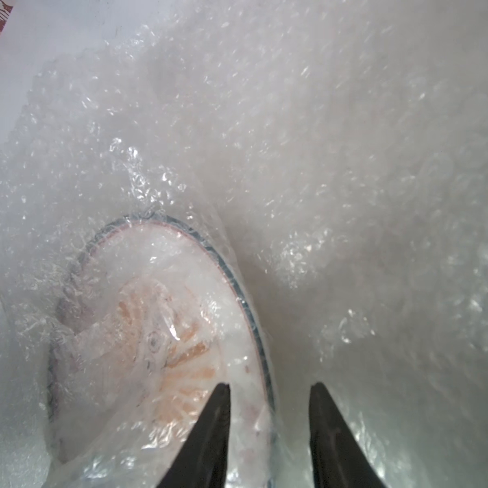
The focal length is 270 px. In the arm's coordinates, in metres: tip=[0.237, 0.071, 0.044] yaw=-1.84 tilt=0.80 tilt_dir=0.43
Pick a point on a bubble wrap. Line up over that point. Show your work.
Bubble wrap: at (421, 151)
Spot straight below the gripper: (307, 373)
Error right in the image ≈ 0.048 m
Error up in the image ≈ 0.083 m
Image right, in the arm's axes = (cos(yaw), sin(yaw)) = (cos(-1.84), sin(-1.84)) = (-0.266, -0.964)
Image up, in the arm's axes = (-sin(yaw), cos(yaw)) = (0.964, -0.266)
Move = error right × image right + error up × image up = 0.048 × (-0.266, -0.964) + 0.083 × (0.964, -0.266) = (0.067, -0.068) m
New position = tip + move = (0.237, 0.071) + (0.067, -0.068) = (0.304, 0.003) m
Distance to move = √(0.067² + (-0.068)²) = 0.095 m
Lined up already (within 0.02 m)? 0.095 ≥ 0.02, so no
